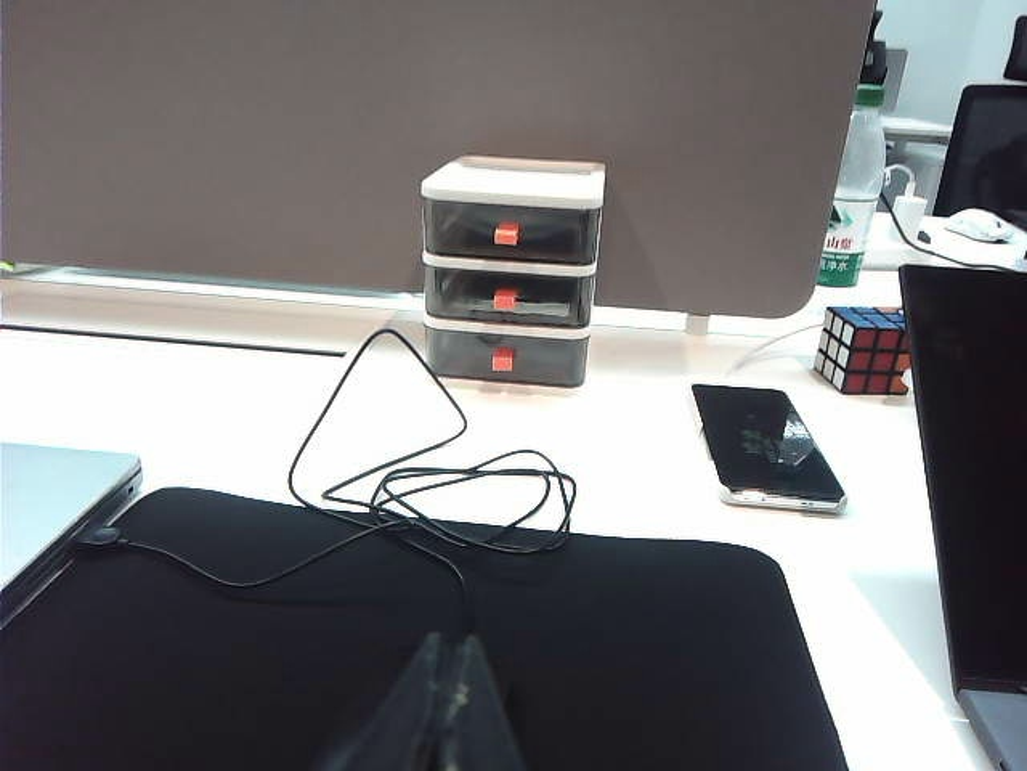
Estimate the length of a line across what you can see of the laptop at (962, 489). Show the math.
Physical size ≈ 19.3 cm
Edges: (962, 270), (962, 709)
Size in pixels = 709 - 270 = 439 px
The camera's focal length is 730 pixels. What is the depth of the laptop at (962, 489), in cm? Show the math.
Depth = focal length · physical size / size in pixels = 730 · 19.3 / 439 = 32.1 cm
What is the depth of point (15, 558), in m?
0.344
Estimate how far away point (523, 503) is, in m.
0.437
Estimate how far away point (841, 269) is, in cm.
80.7
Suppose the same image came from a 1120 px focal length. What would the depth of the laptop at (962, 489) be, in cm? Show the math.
Depth = focal length · physical size / size in pixels = 1120 · 19.3 / 439 = 49.2 cm
